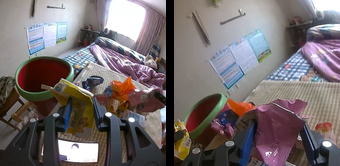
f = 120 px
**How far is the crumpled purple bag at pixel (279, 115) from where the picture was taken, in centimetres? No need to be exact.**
about 10 centimetres

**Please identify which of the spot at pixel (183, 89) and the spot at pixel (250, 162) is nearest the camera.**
the spot at pixel (250, 162)

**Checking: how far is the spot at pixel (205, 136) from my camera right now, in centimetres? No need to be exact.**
about 34 centimetres

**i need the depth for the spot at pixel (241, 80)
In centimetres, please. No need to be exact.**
about 194 centimetres

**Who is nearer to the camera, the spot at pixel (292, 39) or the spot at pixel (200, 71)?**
the spot at pixel (200, 71)

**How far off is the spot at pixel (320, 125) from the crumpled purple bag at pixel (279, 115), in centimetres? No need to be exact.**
about 13 centimetres

